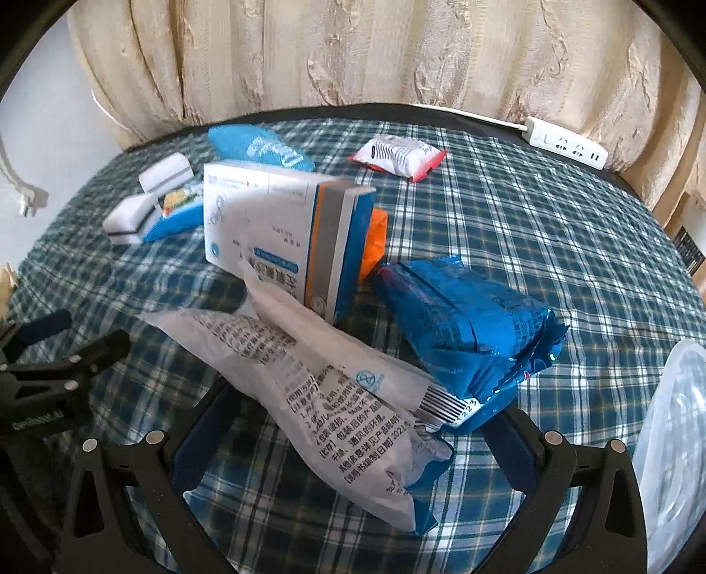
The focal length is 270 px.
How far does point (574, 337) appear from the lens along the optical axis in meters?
0.124

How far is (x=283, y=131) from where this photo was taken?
31.0 centimetres

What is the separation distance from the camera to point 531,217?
0.191 m

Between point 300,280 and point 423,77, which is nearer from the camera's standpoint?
point 300,280

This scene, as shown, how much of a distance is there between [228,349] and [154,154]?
0.482 meters

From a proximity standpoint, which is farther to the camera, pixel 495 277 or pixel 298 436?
pixel 495 277

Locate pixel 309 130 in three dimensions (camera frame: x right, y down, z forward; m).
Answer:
(-0.057, -0.218, 0.300)

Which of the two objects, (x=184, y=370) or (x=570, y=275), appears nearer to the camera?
(x=184, y=370)

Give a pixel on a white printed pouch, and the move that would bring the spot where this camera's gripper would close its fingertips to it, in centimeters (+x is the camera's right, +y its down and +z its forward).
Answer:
[344,405], offset (-0.4, -0.4, -5.2)

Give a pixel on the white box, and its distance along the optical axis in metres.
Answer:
[282, 233], 0.119 metres

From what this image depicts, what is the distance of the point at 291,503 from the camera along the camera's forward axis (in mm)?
86

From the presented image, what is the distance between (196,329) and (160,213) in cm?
16.6

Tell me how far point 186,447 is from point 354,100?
18.76 inches

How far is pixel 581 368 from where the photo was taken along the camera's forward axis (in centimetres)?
11.2

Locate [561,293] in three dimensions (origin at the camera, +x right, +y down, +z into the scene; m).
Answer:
(0.138, -0.004, 0.142)

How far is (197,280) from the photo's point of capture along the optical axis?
15.4cm

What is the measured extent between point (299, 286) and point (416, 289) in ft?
0.181

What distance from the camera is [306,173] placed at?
0.112 metres

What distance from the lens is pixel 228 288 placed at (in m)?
0.151
